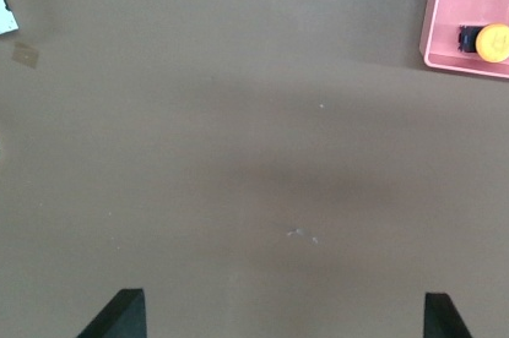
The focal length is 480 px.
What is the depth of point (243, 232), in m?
0.612
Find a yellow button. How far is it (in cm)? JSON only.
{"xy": [496, 43], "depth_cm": 47.0}
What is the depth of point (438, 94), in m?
0.568
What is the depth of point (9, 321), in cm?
64.6
